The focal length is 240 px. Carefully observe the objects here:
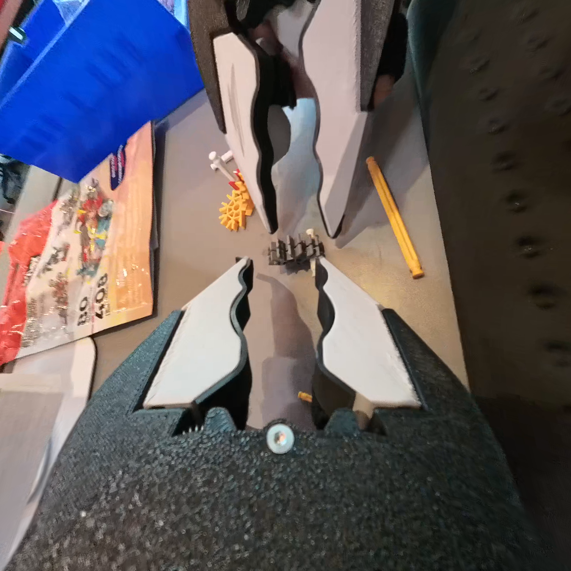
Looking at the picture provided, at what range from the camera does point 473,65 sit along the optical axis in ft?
0.426

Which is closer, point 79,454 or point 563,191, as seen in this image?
point 79,454

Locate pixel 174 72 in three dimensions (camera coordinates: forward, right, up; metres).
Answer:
(0.259, -0.120, 0.231)

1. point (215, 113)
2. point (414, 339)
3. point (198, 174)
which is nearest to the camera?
point (414, 339)

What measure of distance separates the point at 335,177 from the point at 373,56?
4.6 centimetres

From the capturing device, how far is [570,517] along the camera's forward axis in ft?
0.258

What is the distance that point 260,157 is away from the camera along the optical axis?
0.137 m

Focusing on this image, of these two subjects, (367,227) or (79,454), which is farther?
(367,227)

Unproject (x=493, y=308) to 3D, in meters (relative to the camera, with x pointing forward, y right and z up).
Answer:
(0.103, 0.089, -0.010)

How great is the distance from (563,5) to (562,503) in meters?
0.218

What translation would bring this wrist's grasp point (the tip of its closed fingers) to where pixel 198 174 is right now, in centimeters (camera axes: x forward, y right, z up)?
(9.3, -8.9, 9.8)

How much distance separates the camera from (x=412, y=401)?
6.2 centimetres

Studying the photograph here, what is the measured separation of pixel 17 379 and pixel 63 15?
1.513 feet

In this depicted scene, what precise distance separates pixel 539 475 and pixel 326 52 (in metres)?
0.180

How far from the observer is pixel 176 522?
0.040 m

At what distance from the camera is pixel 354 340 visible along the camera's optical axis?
0.080 m

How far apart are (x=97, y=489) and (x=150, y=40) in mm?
343

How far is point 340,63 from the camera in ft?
0.328

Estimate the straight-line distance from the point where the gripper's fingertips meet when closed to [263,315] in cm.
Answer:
4.4

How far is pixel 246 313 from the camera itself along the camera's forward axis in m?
0.106

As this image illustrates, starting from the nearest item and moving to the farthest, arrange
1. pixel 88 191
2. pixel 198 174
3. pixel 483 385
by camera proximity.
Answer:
pixel 483 385 → pixel 198 174 → pixel 88 191

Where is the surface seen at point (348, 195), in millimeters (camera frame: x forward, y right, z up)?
(134, 35, 50)

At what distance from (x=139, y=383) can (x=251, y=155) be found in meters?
0.127

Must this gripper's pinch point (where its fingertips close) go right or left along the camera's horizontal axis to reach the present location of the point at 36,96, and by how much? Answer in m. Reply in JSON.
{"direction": "left", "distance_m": 0.263}

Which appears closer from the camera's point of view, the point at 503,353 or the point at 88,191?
the point at 503,353

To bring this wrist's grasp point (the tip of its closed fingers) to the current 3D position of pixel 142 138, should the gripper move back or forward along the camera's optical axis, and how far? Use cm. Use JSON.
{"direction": "forward", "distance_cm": 12.4}

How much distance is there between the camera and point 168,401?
62mm
